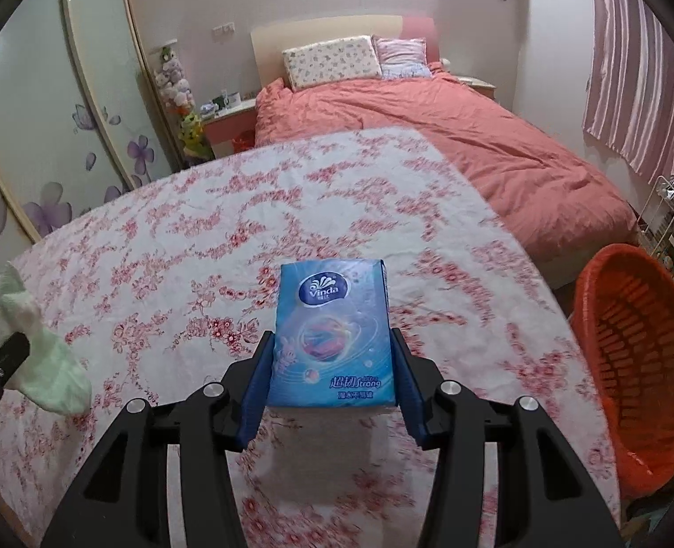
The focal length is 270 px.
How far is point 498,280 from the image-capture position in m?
0.170

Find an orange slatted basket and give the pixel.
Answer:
(636,348)

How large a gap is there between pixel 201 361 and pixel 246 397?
0.341 ft

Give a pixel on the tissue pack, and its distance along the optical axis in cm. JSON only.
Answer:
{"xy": [334, 330], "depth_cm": 10.1}

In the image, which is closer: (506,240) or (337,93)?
(506,240)

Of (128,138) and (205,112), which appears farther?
(205,112)

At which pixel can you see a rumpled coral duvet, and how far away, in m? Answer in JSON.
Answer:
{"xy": [488, 148], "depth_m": 0.833}

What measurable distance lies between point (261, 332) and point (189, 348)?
2.12 inches

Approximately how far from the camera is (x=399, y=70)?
1.562 meters

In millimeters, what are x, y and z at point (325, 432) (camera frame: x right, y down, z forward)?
(-5, 81, 123)

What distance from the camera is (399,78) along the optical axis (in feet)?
5.118

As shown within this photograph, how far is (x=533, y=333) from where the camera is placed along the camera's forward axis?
0.461 feet

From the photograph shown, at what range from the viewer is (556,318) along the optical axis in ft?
0.471

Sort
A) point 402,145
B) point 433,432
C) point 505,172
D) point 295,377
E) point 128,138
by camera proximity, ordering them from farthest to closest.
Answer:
point 128,138, point 505,172, point 402,145, point 295,377, point 433,432

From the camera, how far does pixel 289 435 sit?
0.404 ft

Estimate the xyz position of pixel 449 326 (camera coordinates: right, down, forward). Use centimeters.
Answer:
(6.8, 3.2, 15.4)

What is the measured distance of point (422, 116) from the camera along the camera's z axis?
3.475 ft

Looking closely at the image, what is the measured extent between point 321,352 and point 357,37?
2218 mm

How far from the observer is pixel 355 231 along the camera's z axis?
21.4cm

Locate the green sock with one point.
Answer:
[44, 361]

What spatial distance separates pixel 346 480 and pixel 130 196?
0.461 meters
